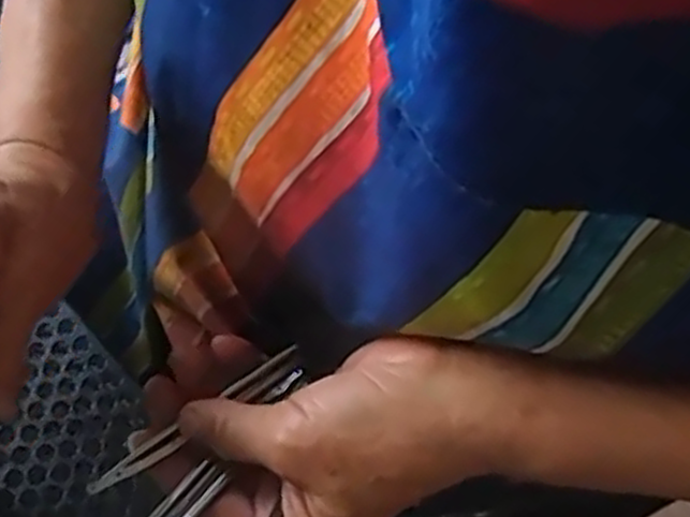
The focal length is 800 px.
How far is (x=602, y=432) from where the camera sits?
10.62 inches

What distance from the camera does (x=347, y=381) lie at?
27.8cm

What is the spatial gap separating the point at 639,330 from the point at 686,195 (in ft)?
0.149

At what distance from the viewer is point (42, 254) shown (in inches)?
10.66

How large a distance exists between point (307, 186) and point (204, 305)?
12.7cm

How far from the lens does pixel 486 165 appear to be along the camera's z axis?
203 millimetres

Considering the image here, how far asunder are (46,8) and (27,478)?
0.196 metres

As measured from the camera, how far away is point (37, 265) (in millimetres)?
268

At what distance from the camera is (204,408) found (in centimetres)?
29.5

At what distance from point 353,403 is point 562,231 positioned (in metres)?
0.089

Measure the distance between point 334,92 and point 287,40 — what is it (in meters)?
0.022

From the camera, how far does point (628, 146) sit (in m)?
0.207

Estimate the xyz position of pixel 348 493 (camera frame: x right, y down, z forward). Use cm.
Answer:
(0.1, 8.0, 26.8)

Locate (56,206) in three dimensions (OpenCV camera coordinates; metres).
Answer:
(-0.105, -0.020, 0.281)

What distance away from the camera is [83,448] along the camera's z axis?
33.0cm

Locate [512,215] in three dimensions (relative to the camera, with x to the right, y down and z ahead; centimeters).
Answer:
(3.8, -0.9, 21.0)

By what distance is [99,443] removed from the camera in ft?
1.089

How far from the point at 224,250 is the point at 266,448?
114 mm
